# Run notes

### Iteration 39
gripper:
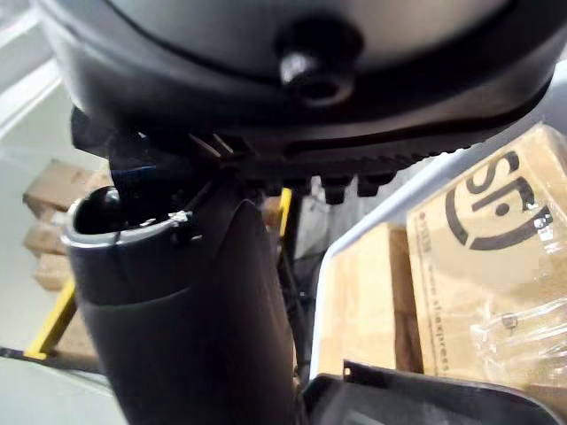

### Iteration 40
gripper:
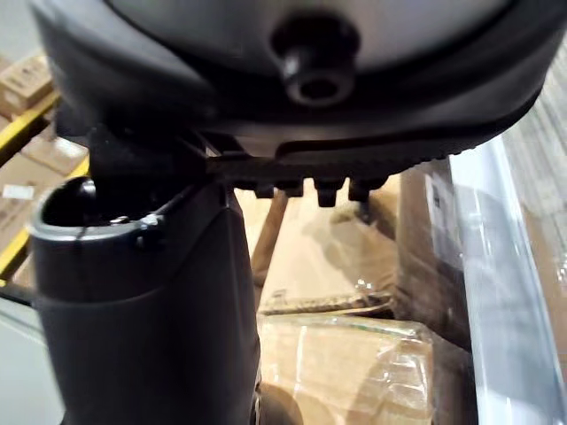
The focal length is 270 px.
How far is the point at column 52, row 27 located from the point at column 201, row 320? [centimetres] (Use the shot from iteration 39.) 6.1
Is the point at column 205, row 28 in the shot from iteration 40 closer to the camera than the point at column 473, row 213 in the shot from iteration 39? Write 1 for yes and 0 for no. 1
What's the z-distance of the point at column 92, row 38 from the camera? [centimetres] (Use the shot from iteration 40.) 4.9
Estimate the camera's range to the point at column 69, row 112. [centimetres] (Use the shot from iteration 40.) 6.4
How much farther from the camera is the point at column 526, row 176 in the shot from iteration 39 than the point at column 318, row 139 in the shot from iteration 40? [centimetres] 9.4
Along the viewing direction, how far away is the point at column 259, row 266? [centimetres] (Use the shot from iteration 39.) 7.2
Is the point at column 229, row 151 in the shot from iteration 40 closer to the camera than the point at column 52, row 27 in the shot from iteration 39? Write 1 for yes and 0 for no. 0
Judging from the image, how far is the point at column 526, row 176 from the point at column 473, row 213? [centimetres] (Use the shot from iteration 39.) 3.6
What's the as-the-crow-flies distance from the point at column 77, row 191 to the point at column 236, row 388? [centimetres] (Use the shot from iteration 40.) 6.4
